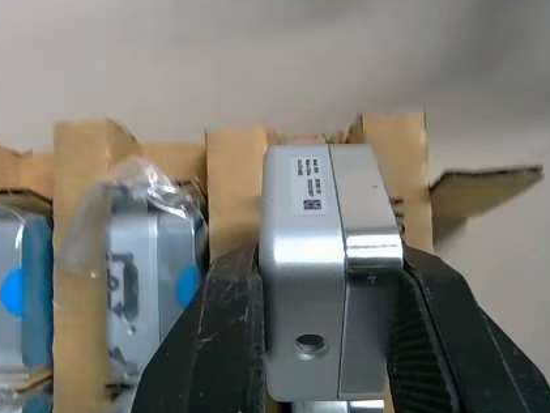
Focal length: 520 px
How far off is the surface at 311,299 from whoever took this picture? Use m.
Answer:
0.086 metres.
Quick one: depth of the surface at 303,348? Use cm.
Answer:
9.4 centimetres.
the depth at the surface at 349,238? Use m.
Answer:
0.084 metres.
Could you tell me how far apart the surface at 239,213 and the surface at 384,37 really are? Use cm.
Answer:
9.2 centimetres.
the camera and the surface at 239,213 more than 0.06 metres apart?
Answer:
Yes.
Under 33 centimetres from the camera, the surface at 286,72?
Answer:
Yes.
